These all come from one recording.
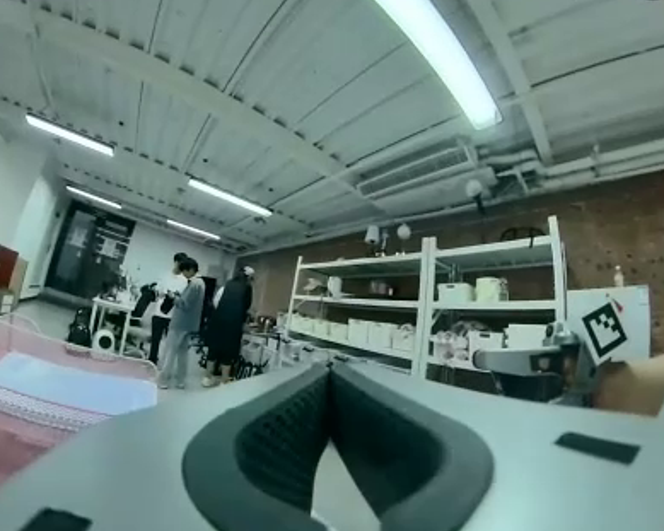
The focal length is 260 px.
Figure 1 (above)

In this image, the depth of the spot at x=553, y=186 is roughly 1.8 meters.
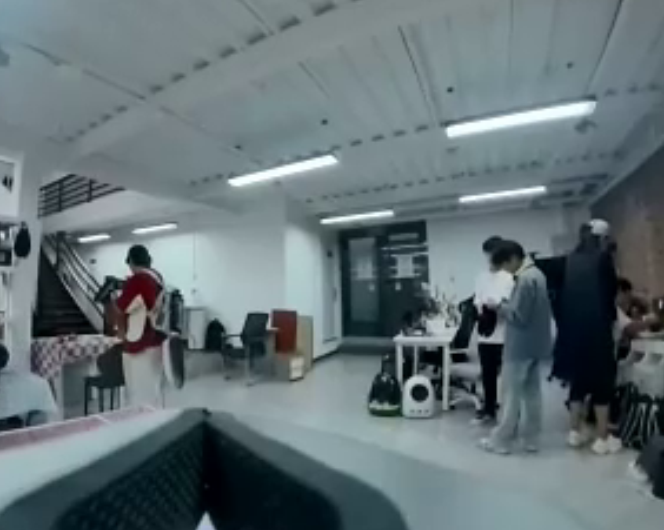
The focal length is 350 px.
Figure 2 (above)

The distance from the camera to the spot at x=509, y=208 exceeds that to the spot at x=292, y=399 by 1.9 meters.
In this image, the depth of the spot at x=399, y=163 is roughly 4.6 meters.
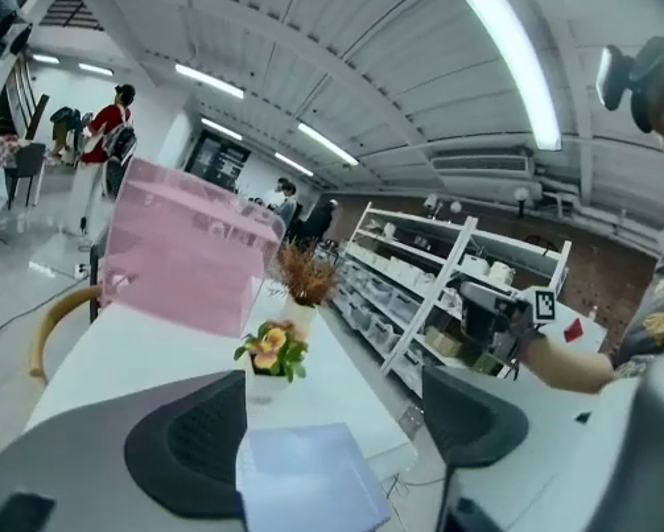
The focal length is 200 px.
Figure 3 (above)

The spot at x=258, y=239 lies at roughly 0.4 meters from the camera.
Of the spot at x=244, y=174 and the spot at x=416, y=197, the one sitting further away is the spot at x=244, y=174.
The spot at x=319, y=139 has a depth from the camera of 3.1 meters.
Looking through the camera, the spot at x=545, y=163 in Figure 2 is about 4.9 meters away.
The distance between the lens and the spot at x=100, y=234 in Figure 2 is 4.9 meters.
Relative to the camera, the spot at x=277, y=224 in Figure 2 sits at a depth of 5.0 meters.
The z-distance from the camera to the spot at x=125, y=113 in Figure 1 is 2.1 meters.
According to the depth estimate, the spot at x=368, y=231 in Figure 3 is 3.3 meters from the camera.
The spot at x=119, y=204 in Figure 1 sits 4.1 meters from the camera.
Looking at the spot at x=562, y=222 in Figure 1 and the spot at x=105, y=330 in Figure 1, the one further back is the spot at x=105, y=330 in Figure 1.
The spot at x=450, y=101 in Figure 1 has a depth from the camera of 1.7 meters.
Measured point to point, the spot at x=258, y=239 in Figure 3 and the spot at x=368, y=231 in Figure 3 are 3.0 meters apart.
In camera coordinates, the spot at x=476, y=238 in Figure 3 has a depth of 1.8 meters.
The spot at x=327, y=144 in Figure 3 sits 3.1 meters from the camera.
